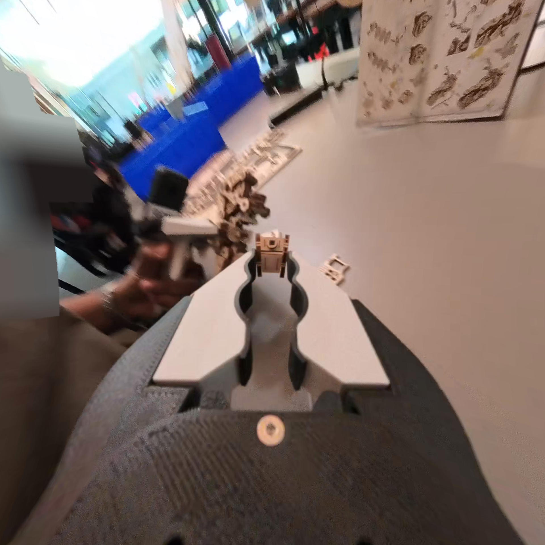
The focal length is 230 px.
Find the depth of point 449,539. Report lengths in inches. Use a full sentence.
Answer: The camera is separated from point 449,539 by 1.5 inches.
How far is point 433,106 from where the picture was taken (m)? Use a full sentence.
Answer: From the viewpoint of this photo, point 433,106 is 0.279 metres away.
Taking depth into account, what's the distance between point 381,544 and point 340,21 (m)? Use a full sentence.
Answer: Measured in 3D, the distance from point 381,544 to point 340,21 is 2.833 metres.
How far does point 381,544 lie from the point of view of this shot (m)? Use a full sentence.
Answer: From the viewpoint of this photo, point 381,544 is 0.037 metres away.
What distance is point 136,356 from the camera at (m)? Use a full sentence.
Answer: Point 136,356 appears at a camera distance of 0.070 metres.
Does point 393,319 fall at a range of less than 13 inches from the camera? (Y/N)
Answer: Y.
